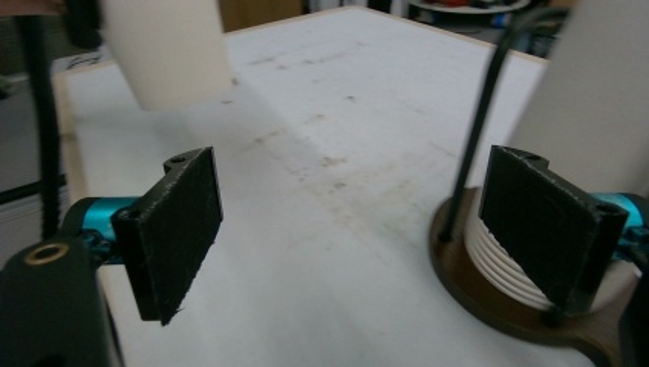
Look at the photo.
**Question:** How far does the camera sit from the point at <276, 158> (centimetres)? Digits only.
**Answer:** 28.7

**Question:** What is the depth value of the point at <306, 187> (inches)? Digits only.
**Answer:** 10.1

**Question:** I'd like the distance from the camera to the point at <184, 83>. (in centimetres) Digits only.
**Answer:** 17.5

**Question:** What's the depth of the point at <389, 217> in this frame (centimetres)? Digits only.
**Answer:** 22.8

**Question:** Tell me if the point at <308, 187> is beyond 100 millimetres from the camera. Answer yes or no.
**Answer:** Yes

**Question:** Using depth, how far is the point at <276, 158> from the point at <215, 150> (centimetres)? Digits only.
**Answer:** 5.9

